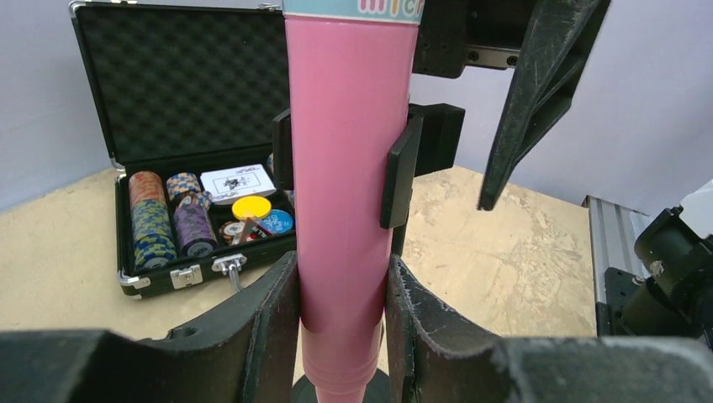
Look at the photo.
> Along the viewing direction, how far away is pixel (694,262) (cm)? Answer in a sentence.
By my estimate, pixel (694,262) is 31.2 cm from the camera.
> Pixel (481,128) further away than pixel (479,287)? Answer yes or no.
yes
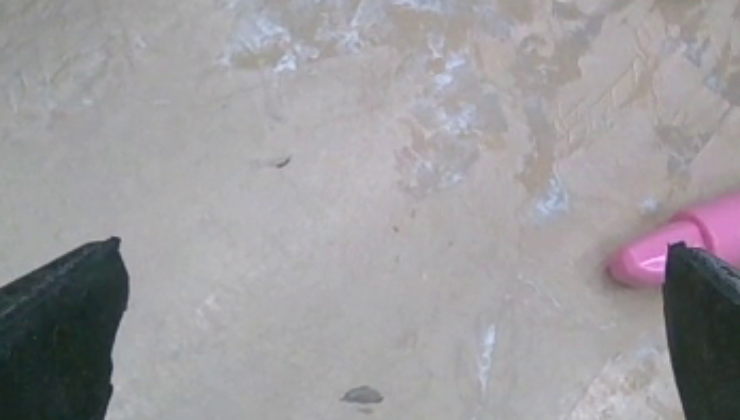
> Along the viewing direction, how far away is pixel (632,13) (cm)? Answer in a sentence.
By my estimate, pixel (632,13) is 41.7 cm from the camera.
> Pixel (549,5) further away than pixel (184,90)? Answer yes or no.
yes
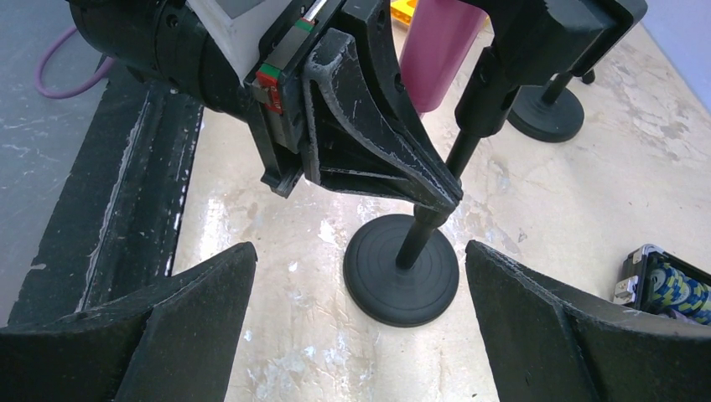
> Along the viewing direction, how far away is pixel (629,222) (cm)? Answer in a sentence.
By my estimate, pixel (629,222) is 41.1 cm from the camera.
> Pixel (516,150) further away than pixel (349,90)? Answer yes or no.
yes
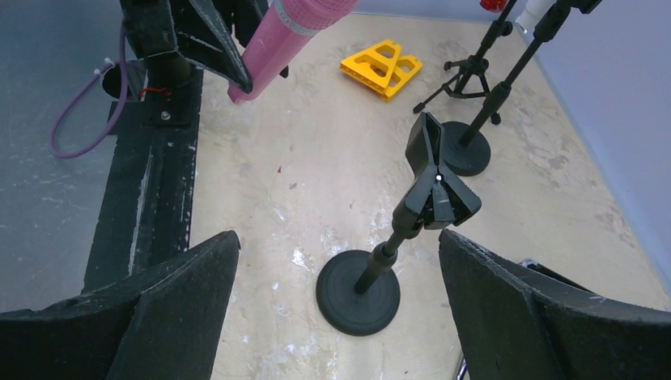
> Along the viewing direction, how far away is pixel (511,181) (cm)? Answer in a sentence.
By my estimate, pixel (511,181) is 59.4 cm from the camera.
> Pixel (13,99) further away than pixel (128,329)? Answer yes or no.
yes
